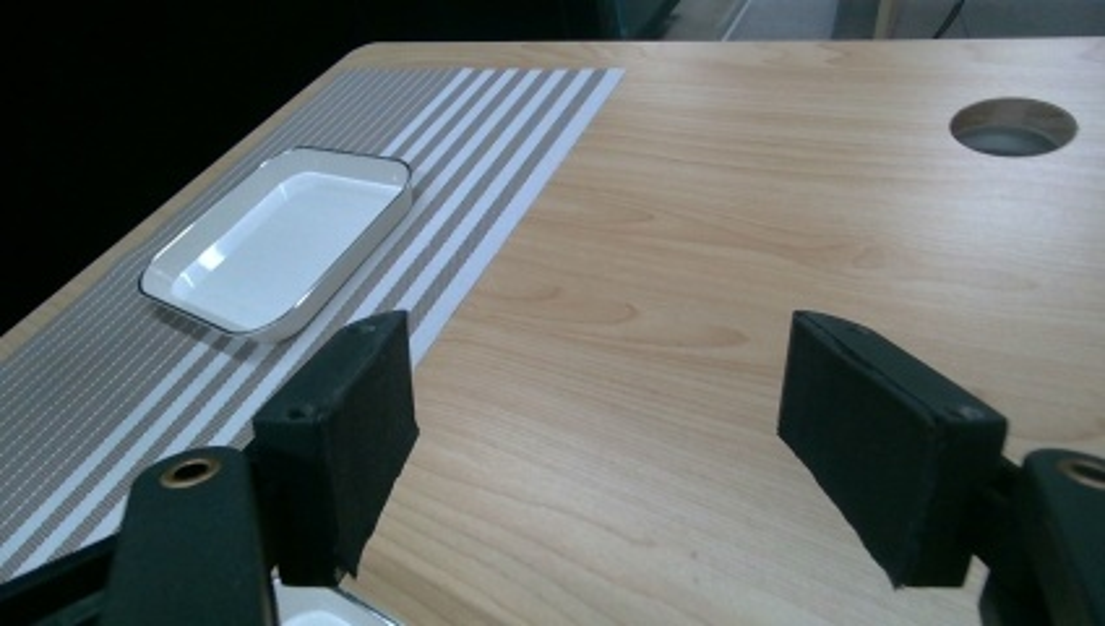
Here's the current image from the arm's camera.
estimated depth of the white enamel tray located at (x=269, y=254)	37.1 cm.
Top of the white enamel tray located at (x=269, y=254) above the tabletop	1.7 cm.
